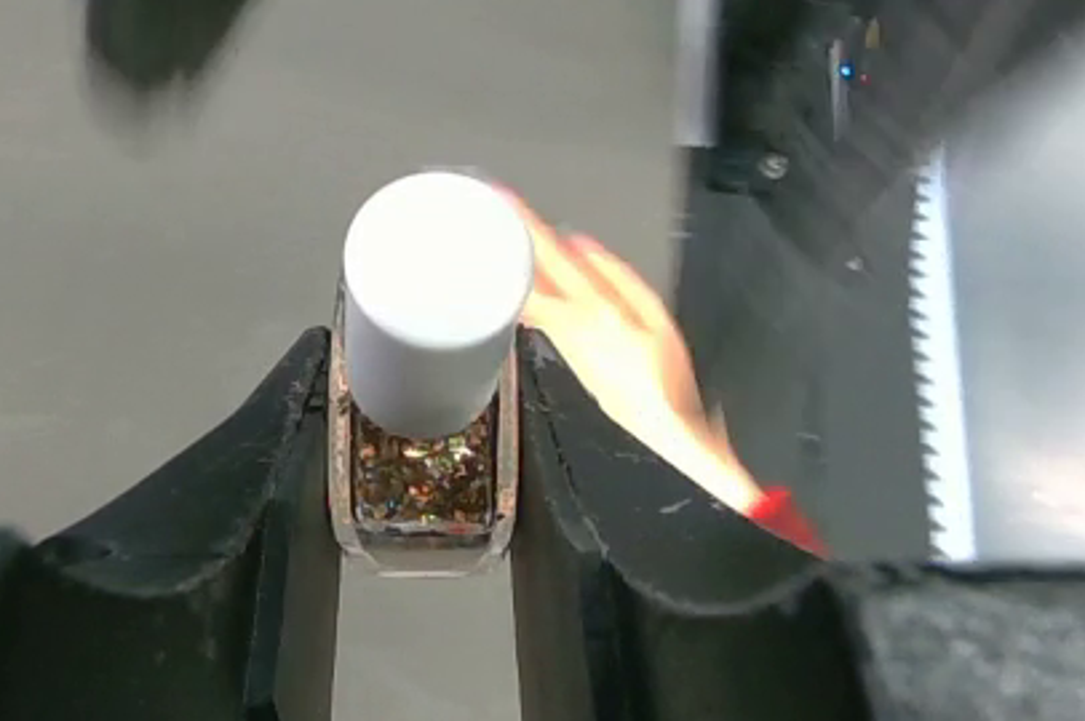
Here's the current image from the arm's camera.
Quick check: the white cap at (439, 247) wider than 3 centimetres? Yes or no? No.
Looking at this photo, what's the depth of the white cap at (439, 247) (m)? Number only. 0.086
